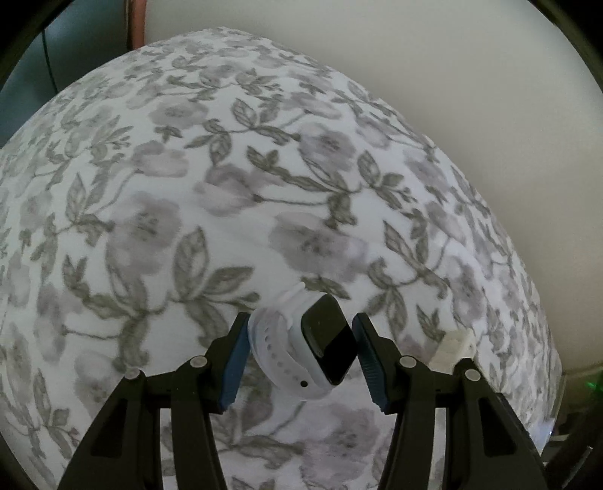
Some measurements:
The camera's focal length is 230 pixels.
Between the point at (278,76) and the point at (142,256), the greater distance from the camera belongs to the point at (278,76).
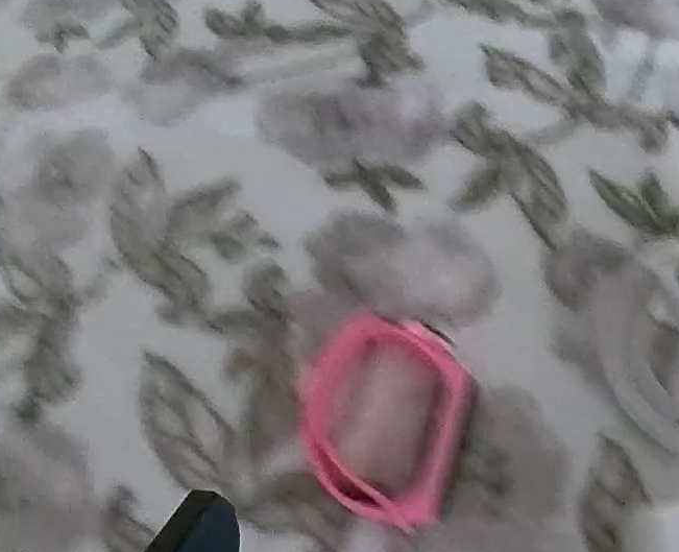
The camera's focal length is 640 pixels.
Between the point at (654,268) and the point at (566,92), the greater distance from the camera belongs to the point at (566,92).
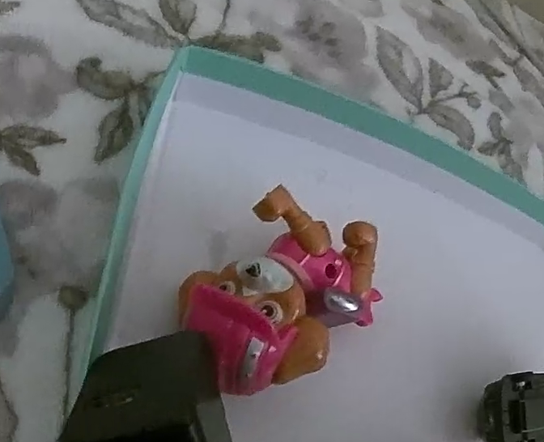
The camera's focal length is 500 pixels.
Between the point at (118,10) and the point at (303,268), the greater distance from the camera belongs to the point at (118,10).
